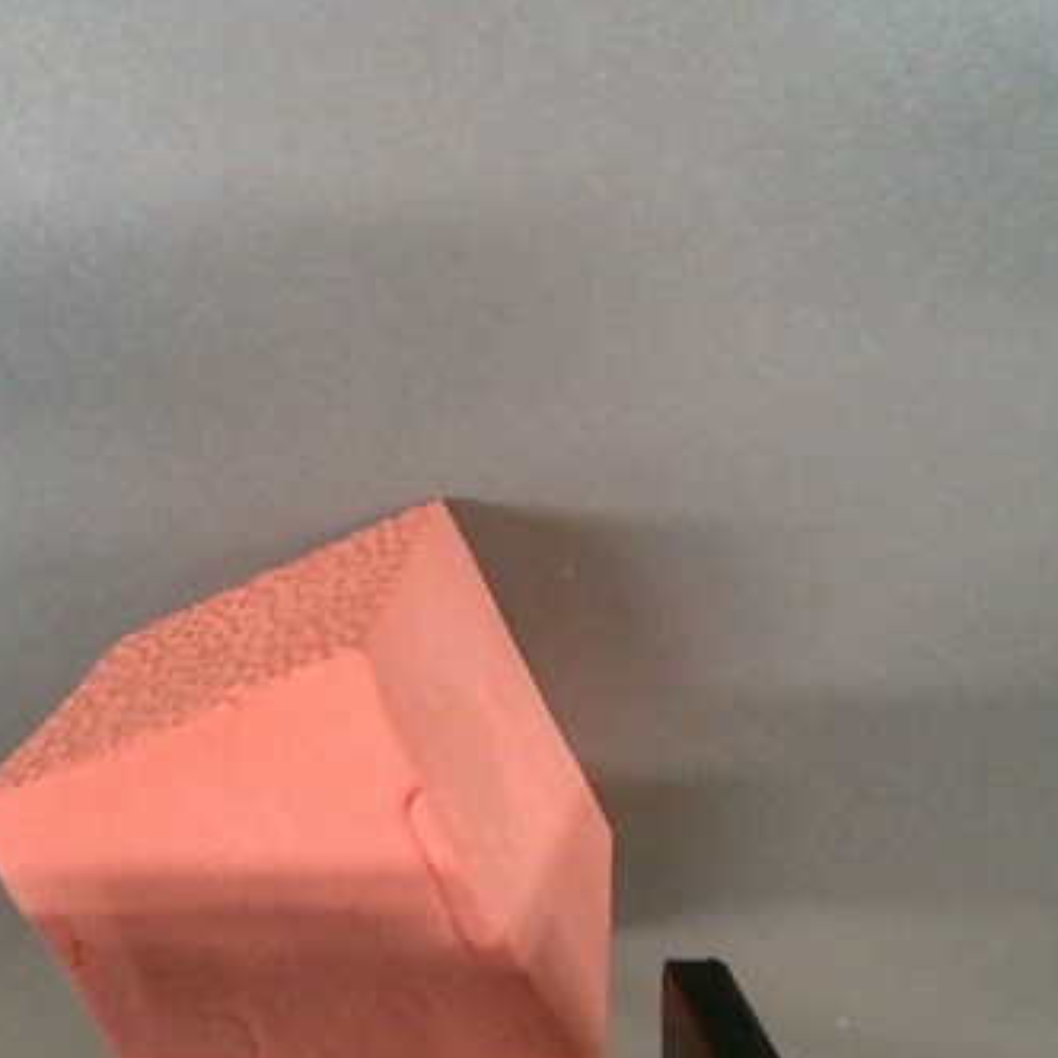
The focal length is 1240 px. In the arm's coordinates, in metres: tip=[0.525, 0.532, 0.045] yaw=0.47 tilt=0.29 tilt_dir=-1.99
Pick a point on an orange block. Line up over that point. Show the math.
Orange block: pixel (301, 836)
Spot straight below the gripper: (302, 986)
Gap right in the image ≈ 0.007 m
Gap up in the image ≈ 0.037 m
Image right, in the arm's axes = (cos(yaw), sin(yaw)) = (cos(0.47), sin(0.47)) = (0.892, 0.453)
Image up, in the arm's axes = (-sin(yaw), cos(yaw)) = (-0.453, 0.892)
Move = gap right × image right + gap up × image up = 0.007 × (0.892, 0.453) + 0.037 × (-0.453, 0.892) = (-0.011, 0.036) m
Target = tip + move = (0.525, 0.532) + (-0.011, 0.036) = (0.514, 0.568) m
Distance to move = √((-0.011)² + 0.036²) = 0.038 m
Lined up already (within 0.02 m)? 0.038 ≥ 0.02, so no
